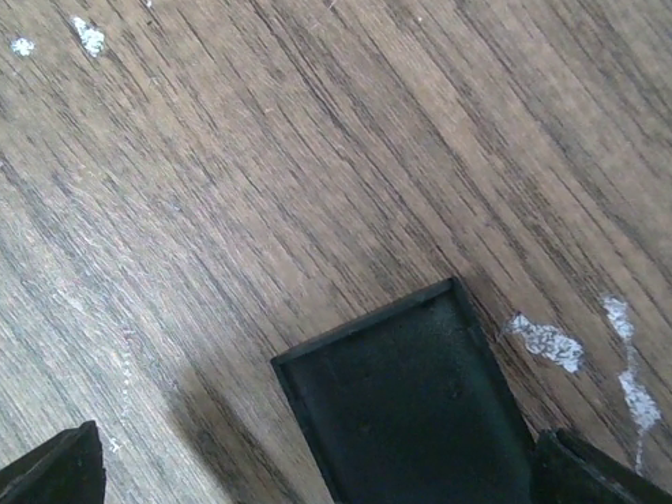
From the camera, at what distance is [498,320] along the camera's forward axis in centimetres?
10.6

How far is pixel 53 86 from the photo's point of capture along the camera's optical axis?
0.393 feet

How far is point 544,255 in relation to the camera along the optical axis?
10.4cm

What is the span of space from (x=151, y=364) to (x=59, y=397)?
0.025 m

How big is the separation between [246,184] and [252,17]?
0.116 ft

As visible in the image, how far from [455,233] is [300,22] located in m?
0.054

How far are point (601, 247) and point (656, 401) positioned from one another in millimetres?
31

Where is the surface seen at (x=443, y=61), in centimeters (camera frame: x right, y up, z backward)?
(2.1, 3.8, -10.7)

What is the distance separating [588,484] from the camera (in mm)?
70

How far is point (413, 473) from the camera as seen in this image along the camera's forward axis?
0.341 feet

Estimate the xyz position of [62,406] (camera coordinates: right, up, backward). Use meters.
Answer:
(-0.063, -0.036, -0.120)

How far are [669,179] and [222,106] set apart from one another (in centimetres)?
9.0

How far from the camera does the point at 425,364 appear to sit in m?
0.104

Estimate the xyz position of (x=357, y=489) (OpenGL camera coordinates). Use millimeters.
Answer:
(4, -48, -105)

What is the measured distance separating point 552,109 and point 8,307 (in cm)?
12.6

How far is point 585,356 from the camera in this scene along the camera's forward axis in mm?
103

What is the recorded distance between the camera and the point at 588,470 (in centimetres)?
7.2

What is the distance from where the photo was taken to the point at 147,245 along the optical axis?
0.116 m
